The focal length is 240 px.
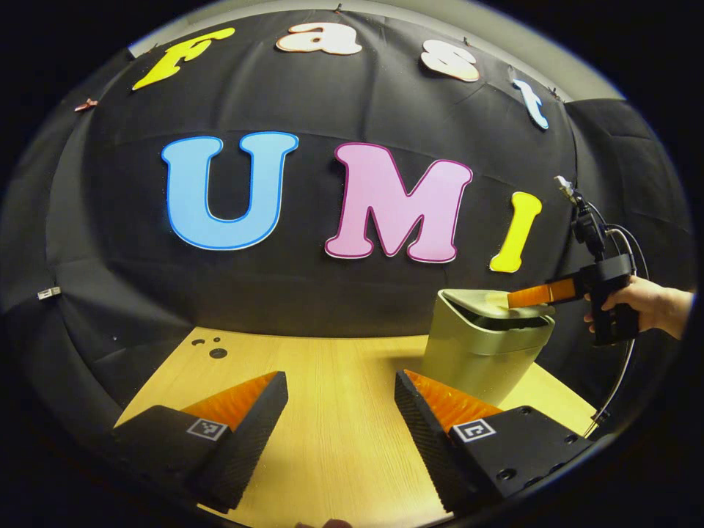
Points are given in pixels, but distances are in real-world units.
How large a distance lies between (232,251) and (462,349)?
52.5 cm

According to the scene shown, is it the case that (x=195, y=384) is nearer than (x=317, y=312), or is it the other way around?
(x=195, y=384)

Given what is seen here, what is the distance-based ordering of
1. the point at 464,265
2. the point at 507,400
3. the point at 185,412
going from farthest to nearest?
the point at 464,265 → the point at 507,400 → the point at 185,412

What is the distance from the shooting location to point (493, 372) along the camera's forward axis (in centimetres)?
30.2

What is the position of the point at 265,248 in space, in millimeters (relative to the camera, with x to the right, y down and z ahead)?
(-198, -40, 514)

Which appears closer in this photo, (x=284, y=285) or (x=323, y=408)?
(x=323, y=408)

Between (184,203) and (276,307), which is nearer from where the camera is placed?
(184,203)

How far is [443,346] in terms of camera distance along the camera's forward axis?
0.391 metres

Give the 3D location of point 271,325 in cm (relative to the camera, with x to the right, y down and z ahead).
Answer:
(-23.1, 20.1, 62.8)

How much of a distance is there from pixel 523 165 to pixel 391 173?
18.21 inches

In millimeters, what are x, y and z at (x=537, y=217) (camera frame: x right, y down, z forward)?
(642, -185, 606)

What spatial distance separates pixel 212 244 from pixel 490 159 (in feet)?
2.500

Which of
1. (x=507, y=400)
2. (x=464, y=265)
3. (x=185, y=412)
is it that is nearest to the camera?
(x=185, y=412)

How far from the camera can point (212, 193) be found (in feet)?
1.393

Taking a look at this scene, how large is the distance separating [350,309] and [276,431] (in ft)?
1.332

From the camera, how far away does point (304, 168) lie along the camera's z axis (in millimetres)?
455

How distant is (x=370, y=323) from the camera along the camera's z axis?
66.8 centimetres

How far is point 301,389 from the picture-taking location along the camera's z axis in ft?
1.523

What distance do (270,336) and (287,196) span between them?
48.3 centimetres

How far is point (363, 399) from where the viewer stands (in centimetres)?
44.6

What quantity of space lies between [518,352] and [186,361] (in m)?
0.758

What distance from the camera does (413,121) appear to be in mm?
453

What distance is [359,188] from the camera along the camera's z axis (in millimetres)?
495
